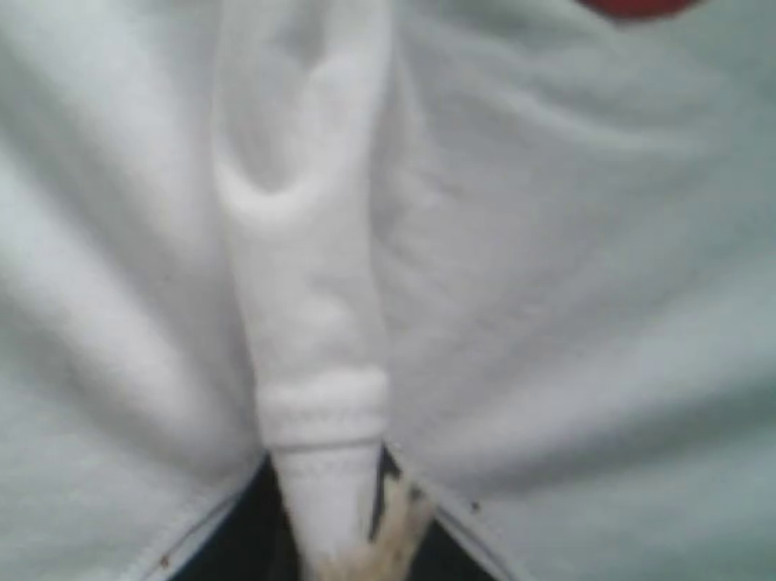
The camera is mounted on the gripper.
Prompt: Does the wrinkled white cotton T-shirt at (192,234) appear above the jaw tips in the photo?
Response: Yes.

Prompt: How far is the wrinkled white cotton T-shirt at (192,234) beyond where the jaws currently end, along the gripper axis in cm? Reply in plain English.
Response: Something like 0.5 centimeters.

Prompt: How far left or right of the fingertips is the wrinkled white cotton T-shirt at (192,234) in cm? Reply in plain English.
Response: 2.3 centimeters to the left or so.

